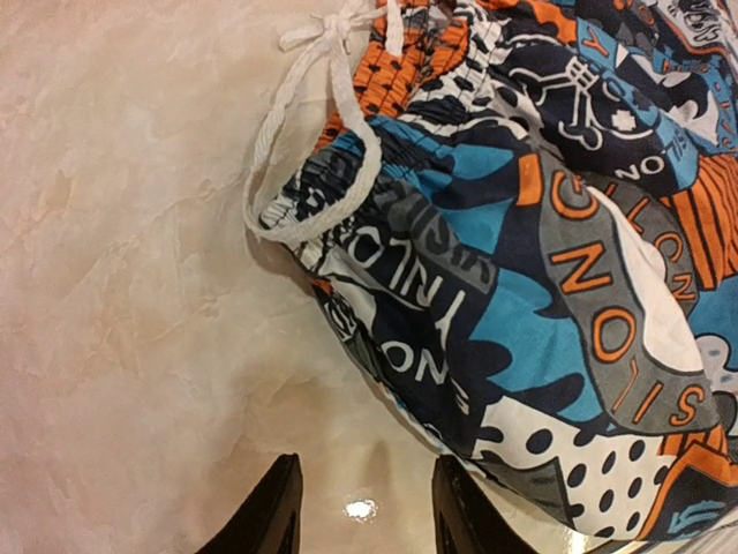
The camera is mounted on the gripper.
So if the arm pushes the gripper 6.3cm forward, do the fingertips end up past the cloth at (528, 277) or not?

Yes.

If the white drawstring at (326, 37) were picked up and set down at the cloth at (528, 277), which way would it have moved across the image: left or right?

right

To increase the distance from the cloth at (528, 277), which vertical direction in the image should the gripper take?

down

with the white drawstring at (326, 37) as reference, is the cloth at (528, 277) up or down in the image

down

